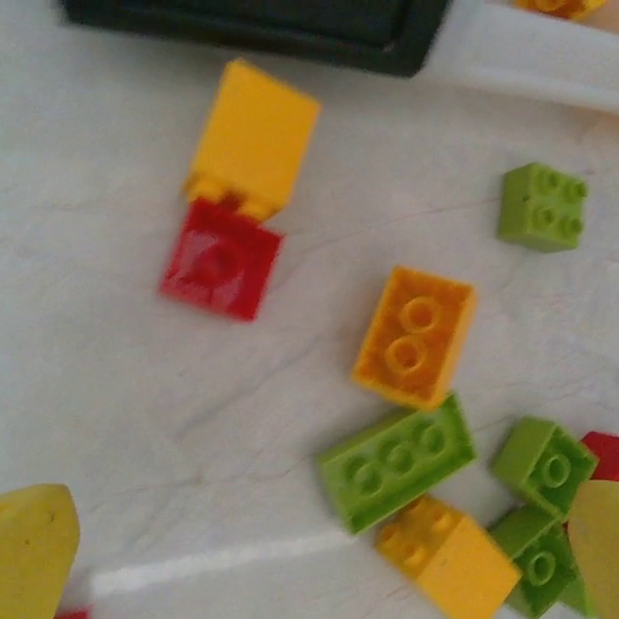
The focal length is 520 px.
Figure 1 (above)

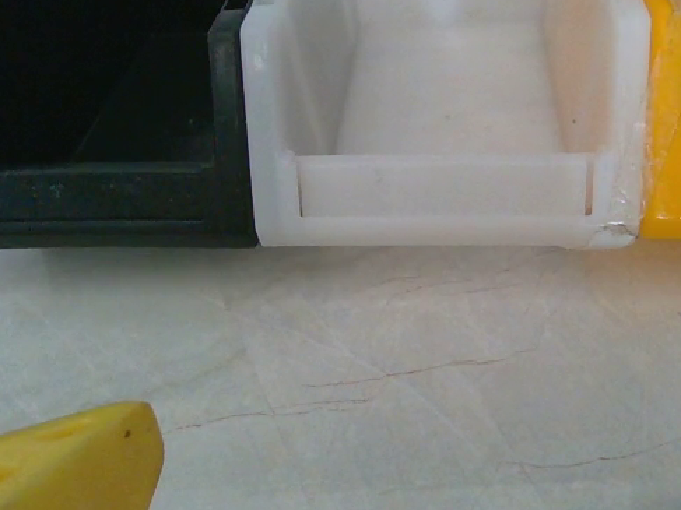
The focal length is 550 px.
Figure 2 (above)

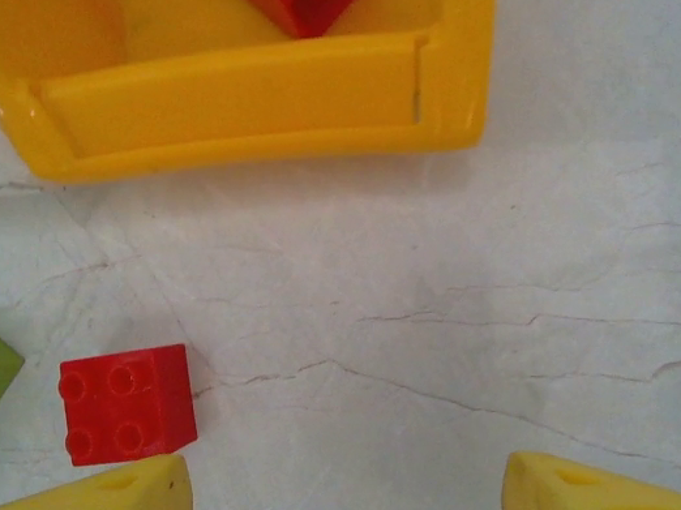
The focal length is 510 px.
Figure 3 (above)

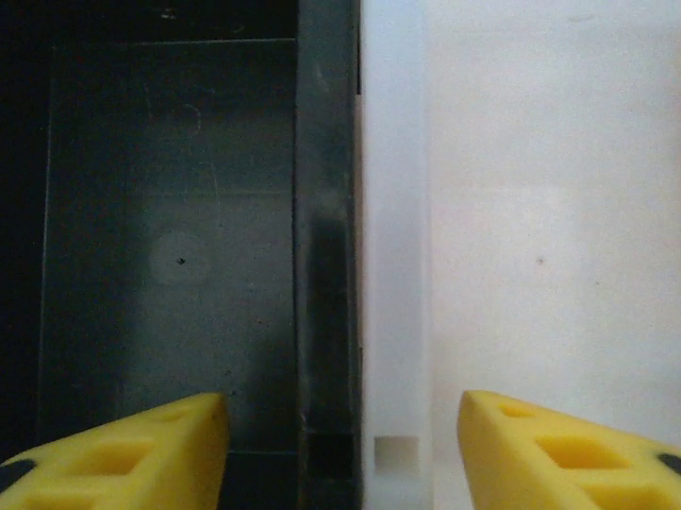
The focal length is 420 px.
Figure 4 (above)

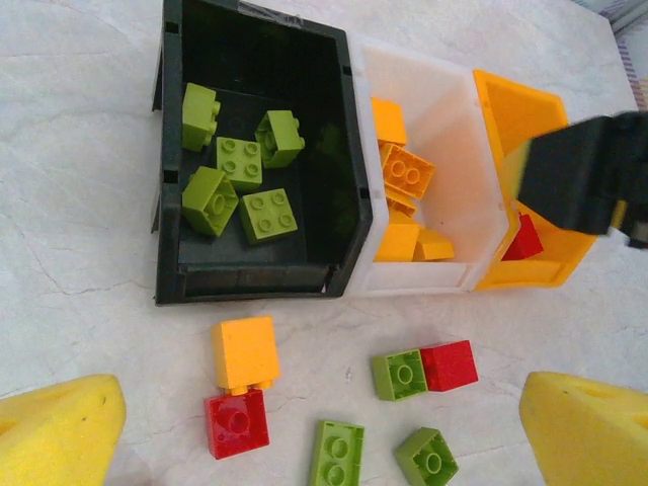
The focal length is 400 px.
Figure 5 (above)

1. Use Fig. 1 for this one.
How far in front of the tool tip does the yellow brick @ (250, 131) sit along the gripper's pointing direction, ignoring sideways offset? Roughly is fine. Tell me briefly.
Around 4 inches to go.
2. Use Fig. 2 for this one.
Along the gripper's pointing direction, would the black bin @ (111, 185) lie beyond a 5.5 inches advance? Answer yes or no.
no
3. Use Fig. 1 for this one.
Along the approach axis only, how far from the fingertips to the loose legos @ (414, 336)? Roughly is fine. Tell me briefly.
The loose legos @ (414, 336): 4 inches.
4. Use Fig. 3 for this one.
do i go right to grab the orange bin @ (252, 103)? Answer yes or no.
no
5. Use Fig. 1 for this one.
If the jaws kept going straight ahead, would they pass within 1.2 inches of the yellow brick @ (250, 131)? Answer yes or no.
no
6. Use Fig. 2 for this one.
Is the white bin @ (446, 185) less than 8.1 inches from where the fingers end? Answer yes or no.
yes
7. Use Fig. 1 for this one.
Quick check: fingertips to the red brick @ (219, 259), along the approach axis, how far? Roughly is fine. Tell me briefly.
Around 3 inches forward.
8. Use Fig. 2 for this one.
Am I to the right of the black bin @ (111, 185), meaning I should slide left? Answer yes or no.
yes
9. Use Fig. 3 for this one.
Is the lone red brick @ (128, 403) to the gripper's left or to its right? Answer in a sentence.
It's left for the lone red brick @ (128, 403).
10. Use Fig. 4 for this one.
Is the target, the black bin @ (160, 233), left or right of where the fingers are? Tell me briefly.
Going by the photo, left.
